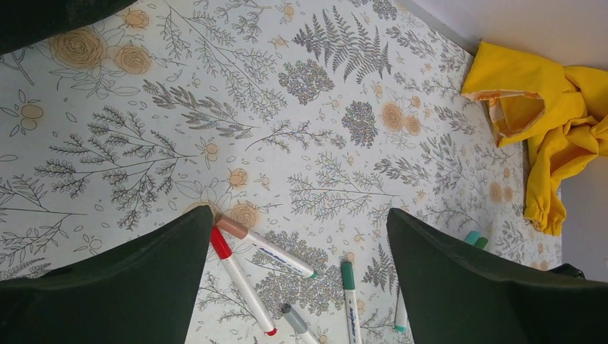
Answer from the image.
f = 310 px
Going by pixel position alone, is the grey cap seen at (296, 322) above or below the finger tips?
Below.
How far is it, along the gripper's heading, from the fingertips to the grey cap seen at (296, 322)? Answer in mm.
6mm.
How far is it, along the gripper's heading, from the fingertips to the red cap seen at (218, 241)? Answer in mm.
56mm.
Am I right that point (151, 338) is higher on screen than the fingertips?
No.
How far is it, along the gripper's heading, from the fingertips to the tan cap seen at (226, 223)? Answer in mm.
72mm.
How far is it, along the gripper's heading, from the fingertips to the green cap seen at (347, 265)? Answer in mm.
67mm.
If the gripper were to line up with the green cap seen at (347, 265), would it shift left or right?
Right.
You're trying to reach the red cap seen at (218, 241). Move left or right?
Left.
